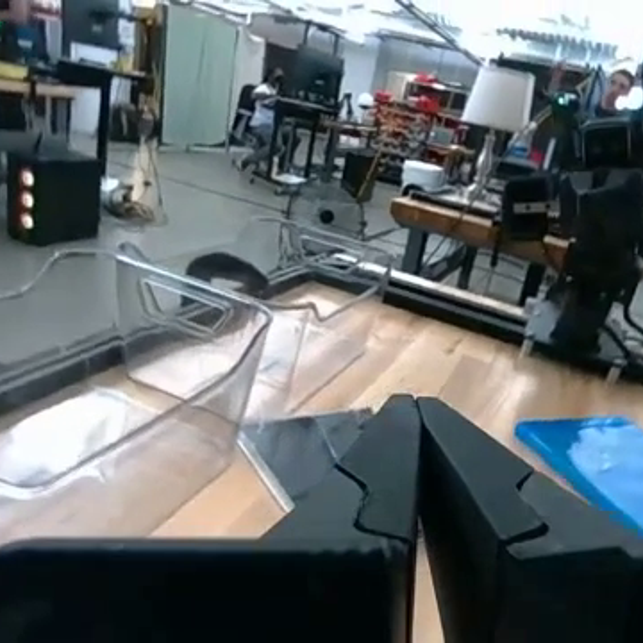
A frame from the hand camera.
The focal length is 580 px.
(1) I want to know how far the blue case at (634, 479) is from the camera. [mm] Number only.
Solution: 475
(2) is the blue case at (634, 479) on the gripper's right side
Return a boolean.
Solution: True
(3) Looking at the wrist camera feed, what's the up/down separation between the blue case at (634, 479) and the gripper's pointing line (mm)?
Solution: down: 226
